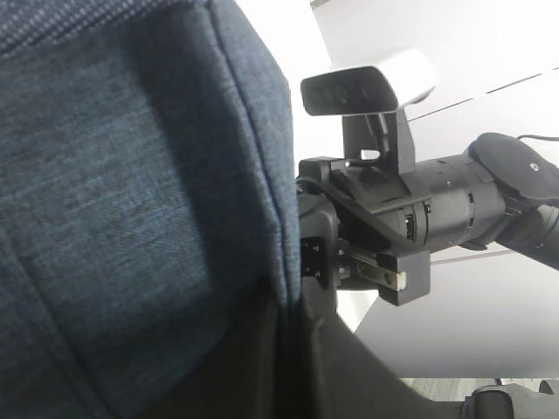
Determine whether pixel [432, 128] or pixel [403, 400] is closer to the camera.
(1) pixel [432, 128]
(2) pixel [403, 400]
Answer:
(2)
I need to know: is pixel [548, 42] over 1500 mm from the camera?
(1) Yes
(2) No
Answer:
(2)
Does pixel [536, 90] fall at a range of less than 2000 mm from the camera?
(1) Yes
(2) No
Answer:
(1)
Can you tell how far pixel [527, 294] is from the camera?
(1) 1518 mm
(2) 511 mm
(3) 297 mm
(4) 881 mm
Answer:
(4)
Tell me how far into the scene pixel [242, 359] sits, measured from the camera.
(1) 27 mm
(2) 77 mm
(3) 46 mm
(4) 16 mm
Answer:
(2)
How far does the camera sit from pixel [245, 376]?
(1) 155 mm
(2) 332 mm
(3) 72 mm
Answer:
(3)
